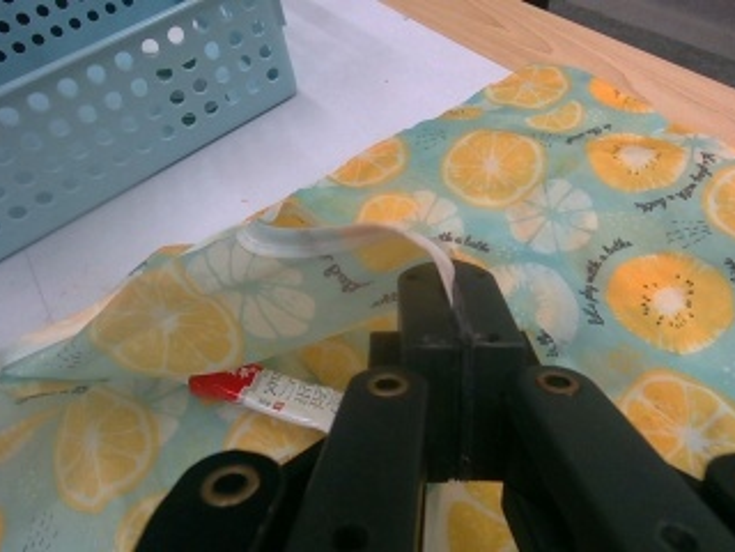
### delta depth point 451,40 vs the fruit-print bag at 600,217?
4.7 inches

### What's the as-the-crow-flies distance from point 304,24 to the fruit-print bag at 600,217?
11.1 inches

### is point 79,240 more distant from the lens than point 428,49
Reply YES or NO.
NO

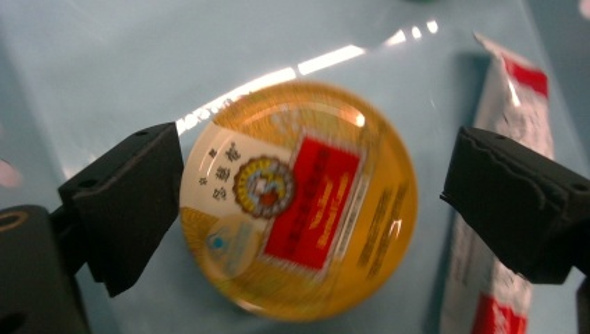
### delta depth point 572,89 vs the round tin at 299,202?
1.5 inches

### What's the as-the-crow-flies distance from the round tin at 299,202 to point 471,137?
1.9 inches

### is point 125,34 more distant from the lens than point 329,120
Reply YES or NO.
YES

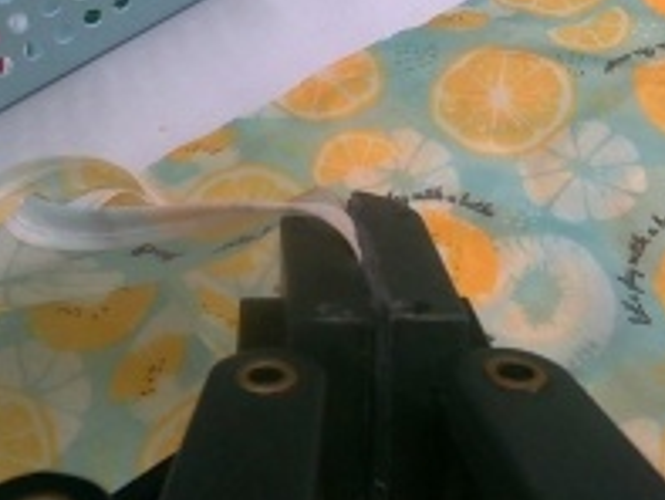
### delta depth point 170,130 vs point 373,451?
8.7 inches

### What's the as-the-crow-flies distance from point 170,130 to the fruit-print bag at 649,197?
7.3 inches

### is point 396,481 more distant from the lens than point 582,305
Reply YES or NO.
NO

